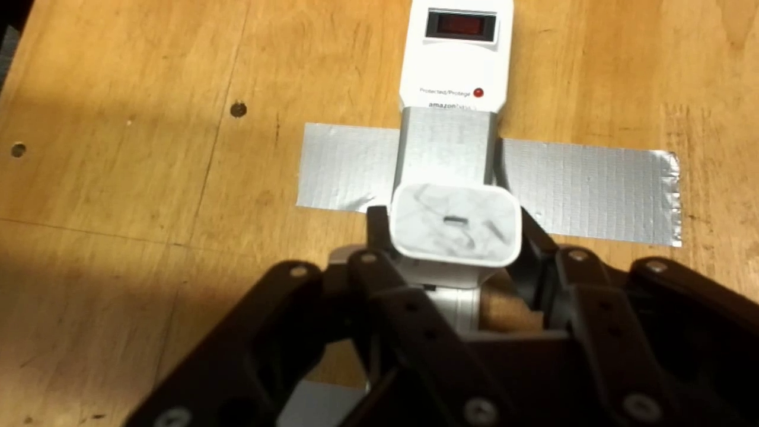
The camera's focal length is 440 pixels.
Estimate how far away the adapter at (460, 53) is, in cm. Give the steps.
True size: about 4.9 cm
Endpoints: (405, 51), (510, 56)
Size in pixels = sqrt((510 - 405)^2 + (56 - 51)^2) = 105 px
Depth = focal length * true size / size in pixels = 440 * 4.9 / 105 = 20.5 cm
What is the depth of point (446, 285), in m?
0.17
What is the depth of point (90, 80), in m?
0.26
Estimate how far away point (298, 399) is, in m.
0.20
